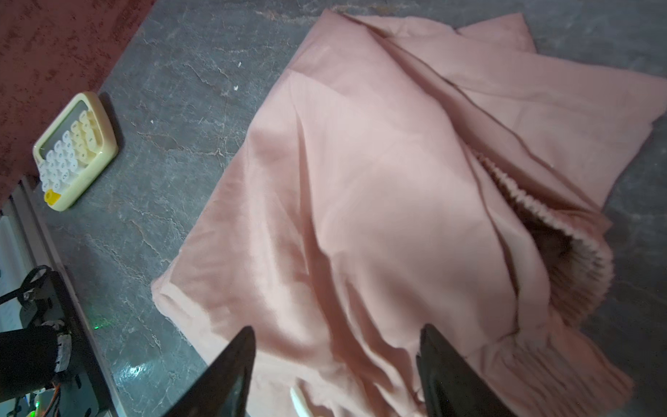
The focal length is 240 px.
From where the camera stands, is the cream calculator at (73, 149) or the point at (612, 342) closer?
Answer:
the point at (612, 342)
From where the camera stands, is the point at (78, 50) or the point at (477, 330) closer?
Answer:
the point at (477, 330)
From where the camera stands, is the point at (282, 36) or the point at (211, 405) closer?
Answer:
the point at (211, 405)
From where the camera stands, is the point at (259, 114) or the point at (353, 169) closer?
Answer:
the point at (353, 169)
how far away is the point at (78, 50) from the cream calculator at (73, 149)
I need it in cm.
Answer:
17.4cm
